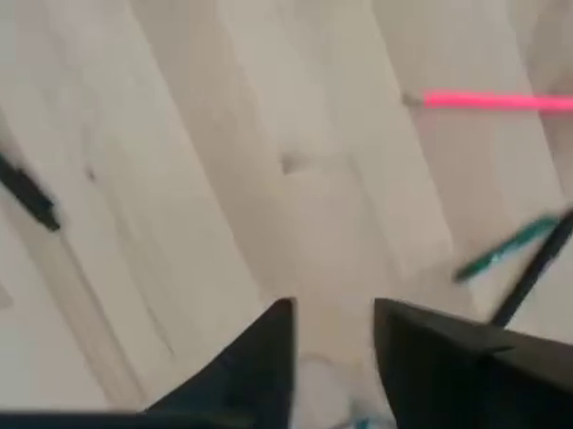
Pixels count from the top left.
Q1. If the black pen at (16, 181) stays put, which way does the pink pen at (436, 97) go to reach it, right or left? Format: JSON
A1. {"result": "left"}

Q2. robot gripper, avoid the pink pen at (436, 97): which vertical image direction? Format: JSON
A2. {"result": "down"}

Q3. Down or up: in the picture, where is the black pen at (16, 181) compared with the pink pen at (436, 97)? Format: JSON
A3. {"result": "down"}

